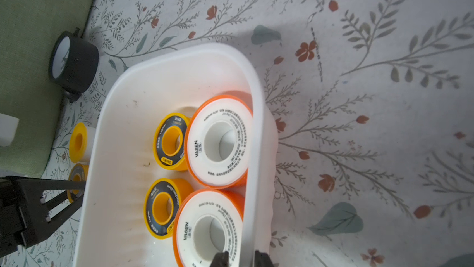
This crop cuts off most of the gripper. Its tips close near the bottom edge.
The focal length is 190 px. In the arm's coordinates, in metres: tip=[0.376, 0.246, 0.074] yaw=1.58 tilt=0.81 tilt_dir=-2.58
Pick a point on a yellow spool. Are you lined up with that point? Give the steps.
Yellow spool: pixel (169, 151)
Where the gripper would land if it went straight down: (241, 264)
Error right in the image ≈ -0.100 m
Error up in the image ≈ 0.073 m
Image right, in the arm's axes = (cos(yaw), sin(yaw)) = (cos(1.58), sin(1.58)) = (-0.009, 1.000)
Image up, in the arm's axes = (-sin(yaw), cos(yaw)) = (-1.000, -0.009)
Move = error right · image right + error up · image up = -0.100 · (-0.009, 1.000) + 0.073 · (-1.000, -0.009) = (-0.072, -0.101) m
Target = tip + move = (0.376, 0.246) + (-0.072, -0.101) = (0.304, 0.145) m
Length of the move = √((-0.072)² + (-0.101)²) = 0.124 m
Lined up (within 0.02 m)? 0.124 ≥ 0.02, so no
